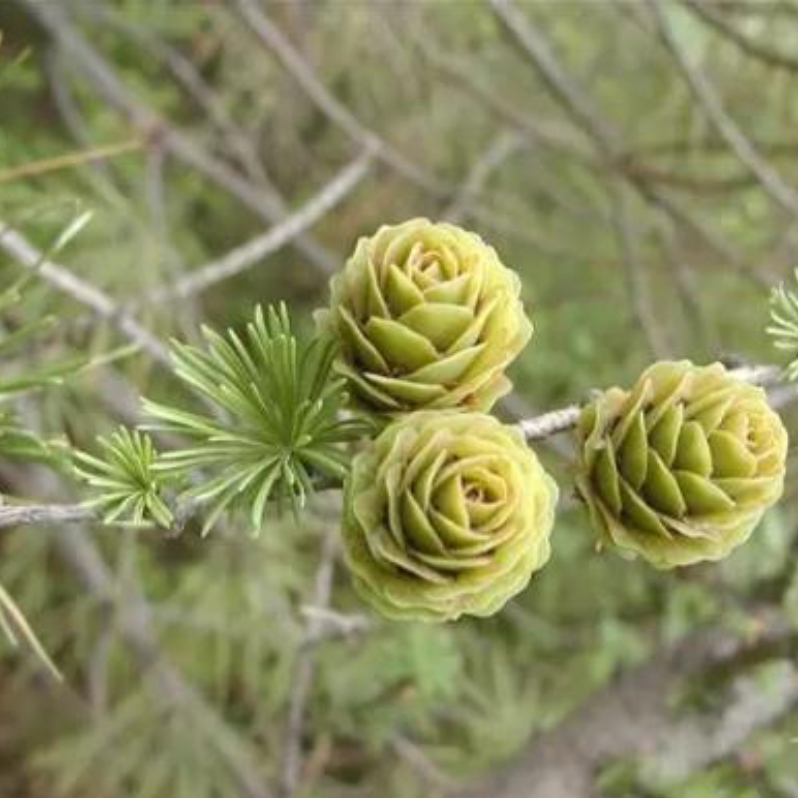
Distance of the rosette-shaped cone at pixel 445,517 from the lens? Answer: 0.205 metres
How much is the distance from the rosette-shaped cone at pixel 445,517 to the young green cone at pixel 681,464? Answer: 0.029 metres
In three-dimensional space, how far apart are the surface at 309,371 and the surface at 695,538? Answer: 0.049 metres
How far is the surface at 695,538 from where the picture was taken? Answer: 0.215 metres
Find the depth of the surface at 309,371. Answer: 0.221 metres
